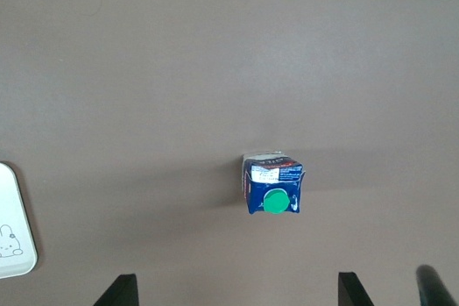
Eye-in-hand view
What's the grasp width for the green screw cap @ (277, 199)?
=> about 0.033 m
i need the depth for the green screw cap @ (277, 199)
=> about 0.435 m
